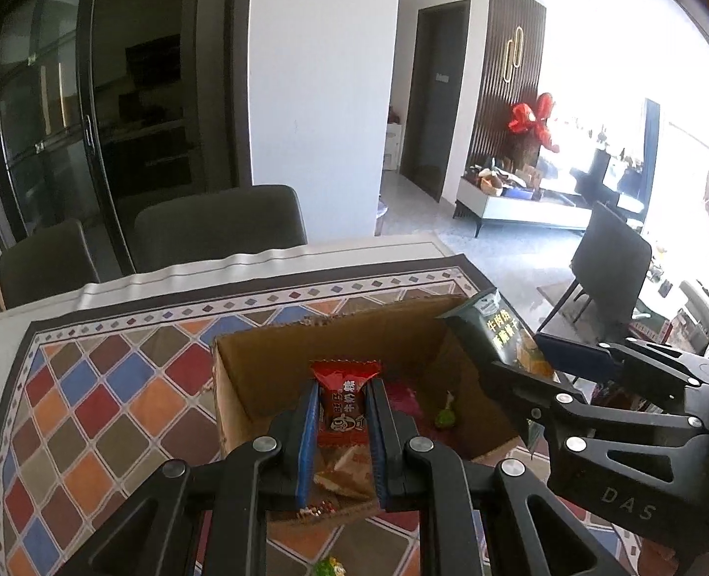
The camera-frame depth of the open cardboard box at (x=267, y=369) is 25 centimetres.
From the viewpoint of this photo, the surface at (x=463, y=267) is 60 centimetres away.
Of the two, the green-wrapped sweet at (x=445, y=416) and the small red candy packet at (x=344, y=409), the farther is the green-wrapped sweet.
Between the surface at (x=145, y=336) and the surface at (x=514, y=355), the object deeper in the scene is the surface at (x=145, y=336).
